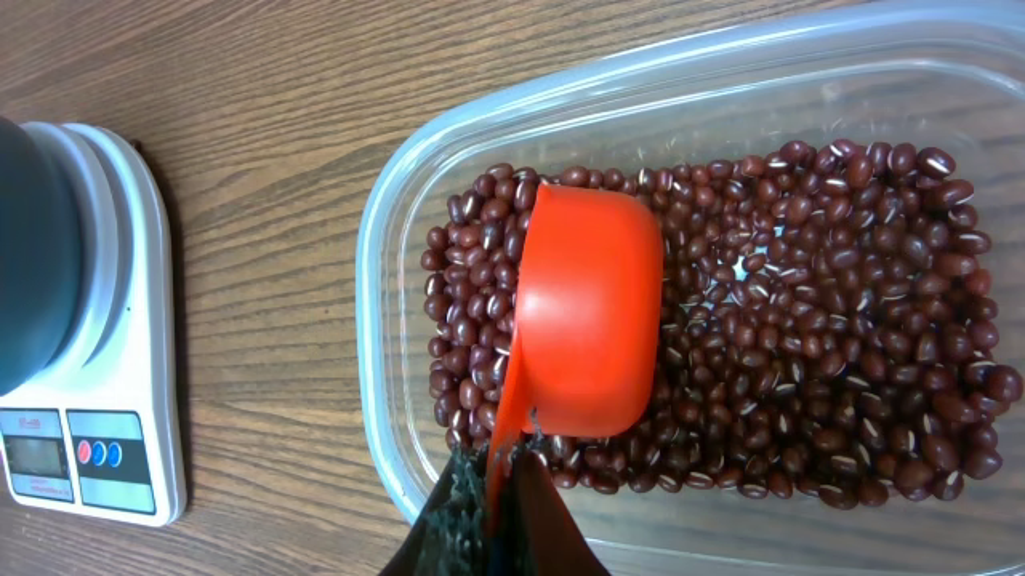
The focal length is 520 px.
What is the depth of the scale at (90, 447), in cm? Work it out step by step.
Real span: about 21.3 cm
Edge pixels: (93, 128), (93, 516)
Span in the image = 516 - 128 = 388 px
Distance = focal length * real span / span in the image = 520 * 21.3 / 388 = 28.5 cm
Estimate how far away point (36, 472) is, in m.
0.308
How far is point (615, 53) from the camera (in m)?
0.185
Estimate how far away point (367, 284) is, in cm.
13.6
